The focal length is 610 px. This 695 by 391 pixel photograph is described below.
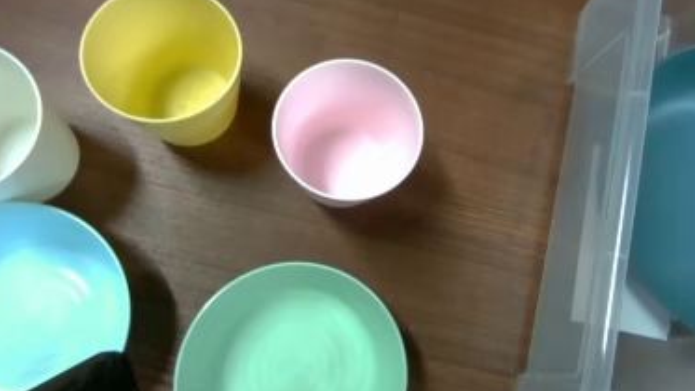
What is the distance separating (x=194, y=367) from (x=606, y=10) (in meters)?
0.318

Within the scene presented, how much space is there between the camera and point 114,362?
0.097 m

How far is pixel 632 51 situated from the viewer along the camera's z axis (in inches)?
11.00

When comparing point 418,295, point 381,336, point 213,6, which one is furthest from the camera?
point 418,295

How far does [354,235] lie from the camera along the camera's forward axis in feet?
1.266

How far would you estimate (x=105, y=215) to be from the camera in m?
0.380

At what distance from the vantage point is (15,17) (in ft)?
1.312

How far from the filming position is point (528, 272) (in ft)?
1.273

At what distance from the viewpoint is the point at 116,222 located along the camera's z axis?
0.379m

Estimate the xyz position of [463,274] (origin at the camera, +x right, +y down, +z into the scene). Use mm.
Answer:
(75, 51, 385)

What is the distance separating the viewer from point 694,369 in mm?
381

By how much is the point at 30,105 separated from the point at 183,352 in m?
0.169

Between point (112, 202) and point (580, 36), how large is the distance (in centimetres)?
33.0

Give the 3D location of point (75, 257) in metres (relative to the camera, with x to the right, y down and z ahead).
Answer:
(-0.151, 0.035, 0.366)

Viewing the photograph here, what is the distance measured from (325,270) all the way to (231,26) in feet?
0.452

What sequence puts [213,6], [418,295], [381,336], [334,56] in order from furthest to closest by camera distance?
[334,56], [418,295], [381,336], [213,6]

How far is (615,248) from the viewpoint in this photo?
25.7cm

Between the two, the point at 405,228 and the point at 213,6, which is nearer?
the point at 213,6

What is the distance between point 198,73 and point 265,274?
142mm

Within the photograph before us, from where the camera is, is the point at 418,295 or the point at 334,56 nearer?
the point at 418,295

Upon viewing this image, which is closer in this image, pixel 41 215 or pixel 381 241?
pixel 41 215

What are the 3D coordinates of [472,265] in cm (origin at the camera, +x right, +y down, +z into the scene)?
(8.1, 4.5, 38.7)

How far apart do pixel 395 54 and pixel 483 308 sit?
0.587 ft
